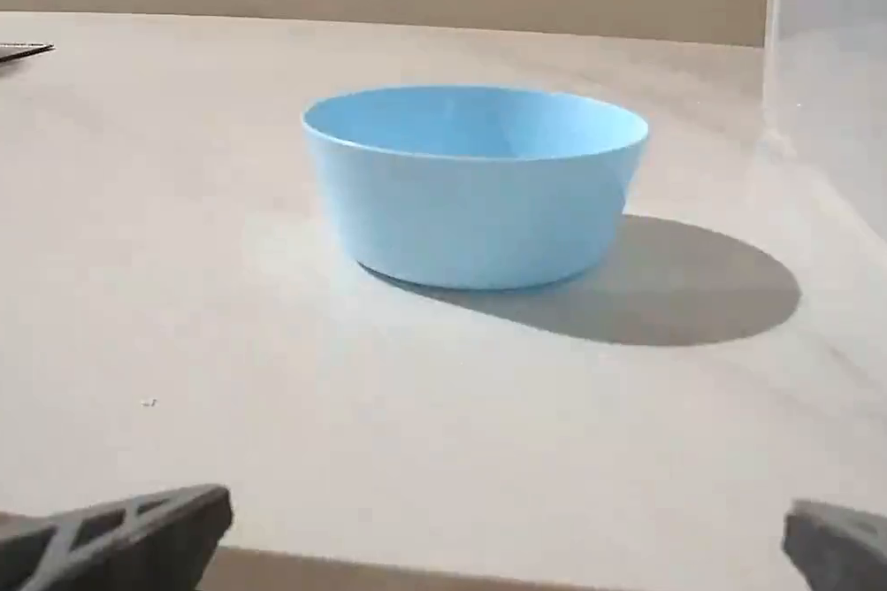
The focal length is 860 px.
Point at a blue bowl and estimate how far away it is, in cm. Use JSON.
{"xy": [471, 182], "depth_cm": 24.6}
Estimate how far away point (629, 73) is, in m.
0.71
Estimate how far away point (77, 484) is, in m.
0.17
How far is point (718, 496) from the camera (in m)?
0.18
